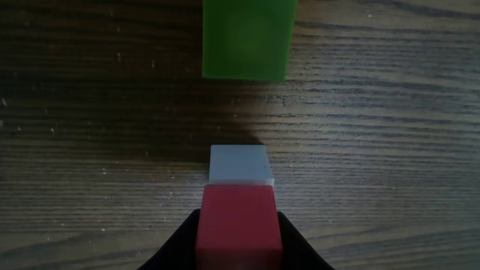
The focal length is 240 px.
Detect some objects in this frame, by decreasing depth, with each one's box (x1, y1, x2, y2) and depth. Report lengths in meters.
- white block: [209, 145, 274, 186]; 0.102 m
- green block: [202, 0, 297, 81]; 0.066 m

